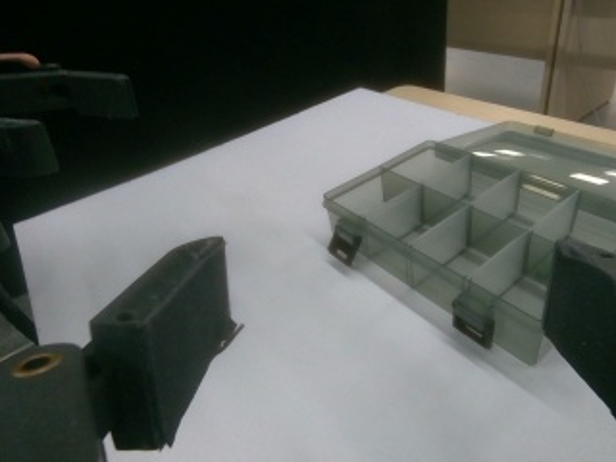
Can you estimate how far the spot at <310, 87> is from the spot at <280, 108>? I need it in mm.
About 81 millimetres
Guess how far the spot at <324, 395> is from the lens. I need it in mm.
About 242 millimetres
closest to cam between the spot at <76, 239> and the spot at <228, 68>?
The spot at <76, 239>
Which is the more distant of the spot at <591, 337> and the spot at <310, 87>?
The spot at <310, 87>
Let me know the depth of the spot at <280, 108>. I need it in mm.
About 810 millimetres
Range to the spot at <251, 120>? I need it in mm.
About 785 millimetres
